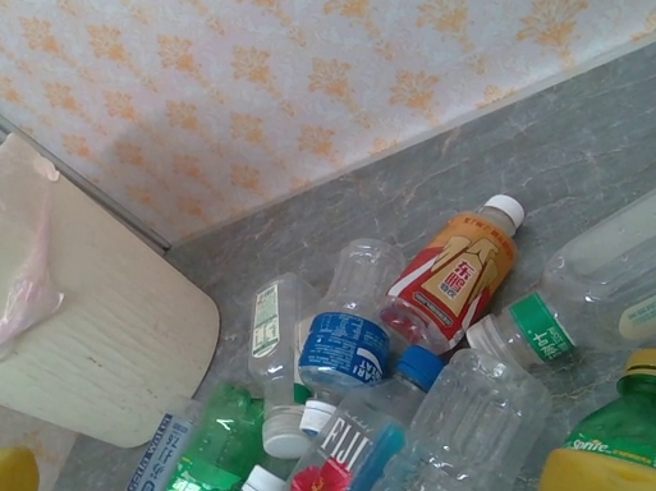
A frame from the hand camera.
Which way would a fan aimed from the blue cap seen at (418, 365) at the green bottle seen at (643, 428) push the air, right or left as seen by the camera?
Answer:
Right
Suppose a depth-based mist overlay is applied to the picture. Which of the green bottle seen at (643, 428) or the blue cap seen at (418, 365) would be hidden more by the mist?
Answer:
The blue cap
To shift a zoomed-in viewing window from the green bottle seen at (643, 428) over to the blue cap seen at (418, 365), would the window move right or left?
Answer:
Left
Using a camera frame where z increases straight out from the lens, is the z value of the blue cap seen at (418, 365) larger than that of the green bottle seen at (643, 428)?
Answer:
Yes
